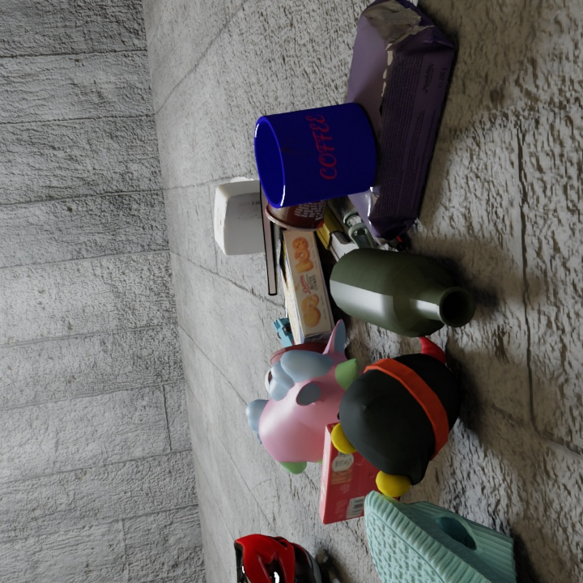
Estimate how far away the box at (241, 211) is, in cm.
119.4
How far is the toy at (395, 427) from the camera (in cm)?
64.6
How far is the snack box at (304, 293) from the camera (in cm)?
98.1
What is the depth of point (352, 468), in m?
0.78
